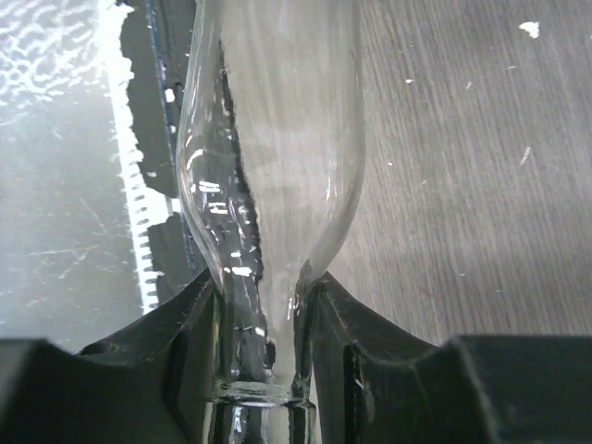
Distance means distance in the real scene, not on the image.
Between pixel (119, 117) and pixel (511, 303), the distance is 346 mm.
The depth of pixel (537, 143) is 211 mm.
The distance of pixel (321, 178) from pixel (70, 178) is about 371 mm.
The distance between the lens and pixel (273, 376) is 110 mm.
